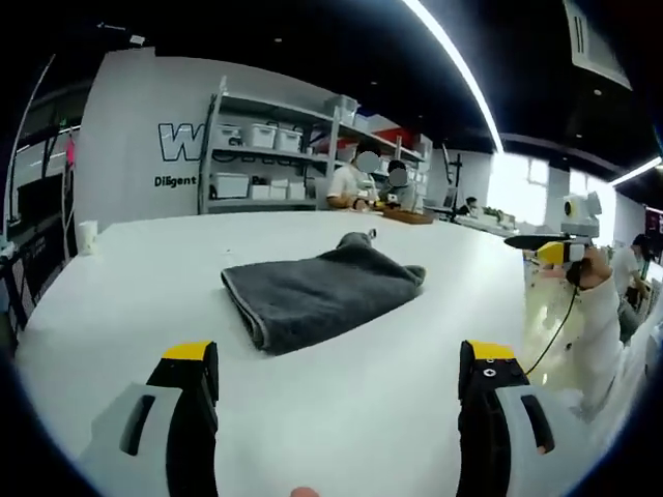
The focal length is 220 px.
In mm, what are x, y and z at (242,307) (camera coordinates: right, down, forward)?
(-114, 73, 247)

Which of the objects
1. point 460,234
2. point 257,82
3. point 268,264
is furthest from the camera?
point 257,82

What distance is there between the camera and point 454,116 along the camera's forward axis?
3.51m

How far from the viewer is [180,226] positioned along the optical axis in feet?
2.23

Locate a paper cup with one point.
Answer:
(86, 234)

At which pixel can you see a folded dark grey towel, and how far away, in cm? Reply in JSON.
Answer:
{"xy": [320, 292], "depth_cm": 30.6}

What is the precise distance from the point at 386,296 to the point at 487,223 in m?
3.53

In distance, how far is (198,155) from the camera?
6.763 feet

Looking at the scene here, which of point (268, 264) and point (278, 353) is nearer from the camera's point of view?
point (278, 353)

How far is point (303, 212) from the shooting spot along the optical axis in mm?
1268

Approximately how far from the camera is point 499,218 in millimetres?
3064

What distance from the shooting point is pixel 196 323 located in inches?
8.90

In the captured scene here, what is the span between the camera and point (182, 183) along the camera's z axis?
6.665ft

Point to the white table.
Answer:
(135, 289)

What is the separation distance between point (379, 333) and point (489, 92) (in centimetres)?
428.4

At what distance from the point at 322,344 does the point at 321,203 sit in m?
1.82

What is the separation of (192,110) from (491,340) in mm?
3037

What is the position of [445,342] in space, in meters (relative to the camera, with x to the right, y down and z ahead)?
(0.149, 0.126, 0.249)

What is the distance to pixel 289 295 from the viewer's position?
283mm

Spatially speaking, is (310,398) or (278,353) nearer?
(310,398)
